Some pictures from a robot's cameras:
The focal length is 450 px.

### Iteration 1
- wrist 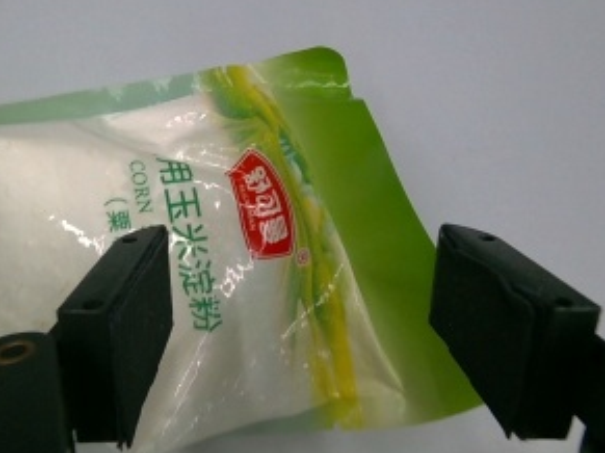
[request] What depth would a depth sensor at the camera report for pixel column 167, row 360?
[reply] about 12.9 cm
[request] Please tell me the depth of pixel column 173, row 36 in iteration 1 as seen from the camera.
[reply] about 19.4 cm
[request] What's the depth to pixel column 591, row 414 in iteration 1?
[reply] about 6.8 cm

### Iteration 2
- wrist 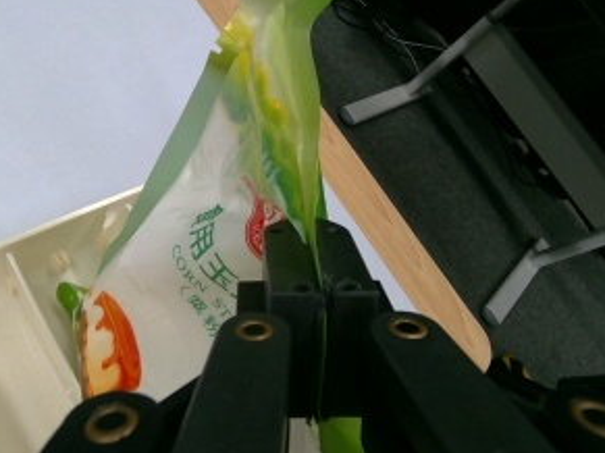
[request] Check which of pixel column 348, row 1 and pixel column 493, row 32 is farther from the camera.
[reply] pixel column 348, row 1
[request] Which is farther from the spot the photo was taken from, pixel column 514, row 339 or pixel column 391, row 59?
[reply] pixel column 391, row 59
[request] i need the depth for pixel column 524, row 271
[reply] about 163.0 cm
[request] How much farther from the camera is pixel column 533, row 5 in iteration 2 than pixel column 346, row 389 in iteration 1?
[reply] 128.3 cm
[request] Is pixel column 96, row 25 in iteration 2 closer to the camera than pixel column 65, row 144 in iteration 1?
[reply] no

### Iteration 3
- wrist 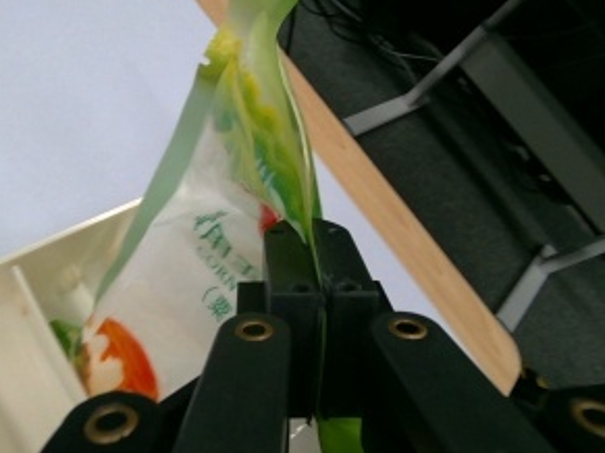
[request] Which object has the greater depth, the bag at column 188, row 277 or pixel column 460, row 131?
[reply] pixel column 460, row 131
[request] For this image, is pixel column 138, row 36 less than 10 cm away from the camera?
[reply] no

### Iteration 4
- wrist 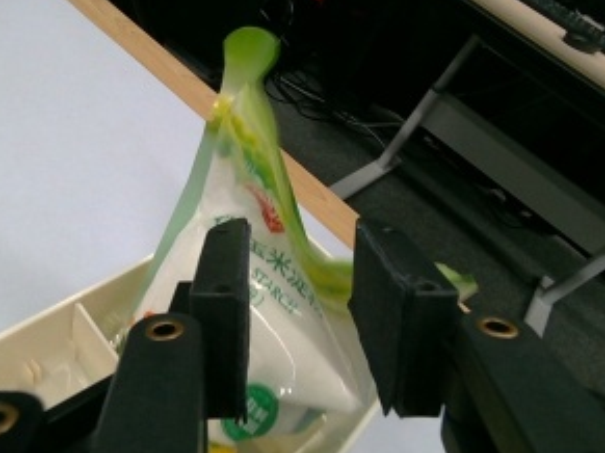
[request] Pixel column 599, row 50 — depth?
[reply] about 114.9 cm
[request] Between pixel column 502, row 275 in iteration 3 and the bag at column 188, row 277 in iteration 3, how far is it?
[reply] about 159.9 cm
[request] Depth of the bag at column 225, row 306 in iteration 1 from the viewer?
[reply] about 14.0 cm
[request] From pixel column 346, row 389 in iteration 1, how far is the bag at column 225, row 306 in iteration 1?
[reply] about 4.4 cm
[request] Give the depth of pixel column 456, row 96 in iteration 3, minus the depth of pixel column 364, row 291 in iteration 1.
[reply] 178.8 cm
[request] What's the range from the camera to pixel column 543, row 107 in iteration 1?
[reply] about 23.9 cm
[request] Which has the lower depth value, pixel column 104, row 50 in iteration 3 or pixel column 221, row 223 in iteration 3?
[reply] pixel column 221, row 223 in iteration 3
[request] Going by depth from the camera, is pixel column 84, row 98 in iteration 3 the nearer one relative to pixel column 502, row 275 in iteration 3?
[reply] yes
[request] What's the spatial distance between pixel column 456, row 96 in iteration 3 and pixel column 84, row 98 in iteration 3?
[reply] about 187.1 cm
